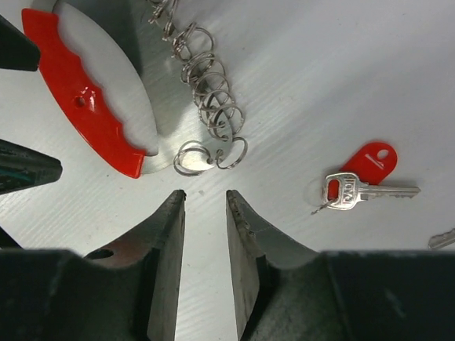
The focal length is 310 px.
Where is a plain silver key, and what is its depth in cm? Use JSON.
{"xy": [353, 190], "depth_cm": 18.0}
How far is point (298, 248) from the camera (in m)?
0.079
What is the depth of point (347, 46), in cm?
15.7
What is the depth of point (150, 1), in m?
0.165
